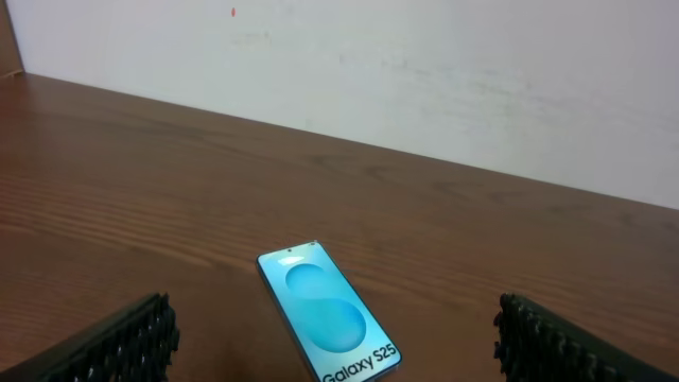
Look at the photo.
Are my fingertips within 10 cm of the phone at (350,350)? Return a boolean. -> False
